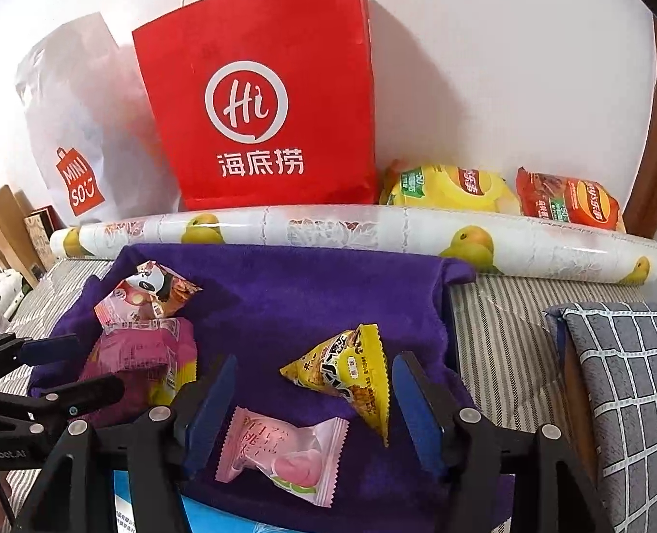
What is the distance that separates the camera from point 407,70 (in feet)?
0.936

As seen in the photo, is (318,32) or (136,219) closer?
(318,32)

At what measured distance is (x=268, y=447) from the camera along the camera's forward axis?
14.1cm

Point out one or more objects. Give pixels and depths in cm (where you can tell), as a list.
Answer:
- grey checked pillow (637, 384)
- red paper bag (260, 94): 22.9 cm
- purple towel (289, 298): 25.1 cm
- white bag (82, 143): 23.9 cm
- bed (502, 336): 21.4 cm

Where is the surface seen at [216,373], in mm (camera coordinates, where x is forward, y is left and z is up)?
(93, 39, -37)

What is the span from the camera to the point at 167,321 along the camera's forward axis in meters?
0.194

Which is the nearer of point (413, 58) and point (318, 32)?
point (318, 32)

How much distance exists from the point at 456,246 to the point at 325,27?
0.211m

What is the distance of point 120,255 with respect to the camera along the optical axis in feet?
0.882

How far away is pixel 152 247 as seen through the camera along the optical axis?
0.925ft

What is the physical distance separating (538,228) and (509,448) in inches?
9.30

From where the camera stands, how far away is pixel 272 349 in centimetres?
21.6

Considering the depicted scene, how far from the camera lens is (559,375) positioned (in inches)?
6.93

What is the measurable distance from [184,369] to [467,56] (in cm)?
41.5

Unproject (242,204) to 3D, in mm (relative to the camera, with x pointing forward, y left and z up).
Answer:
(316, 95, 69)

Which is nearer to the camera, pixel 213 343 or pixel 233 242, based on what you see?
pixel 213 343

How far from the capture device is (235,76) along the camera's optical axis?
217 mm

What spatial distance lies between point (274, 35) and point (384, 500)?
32.9 cm
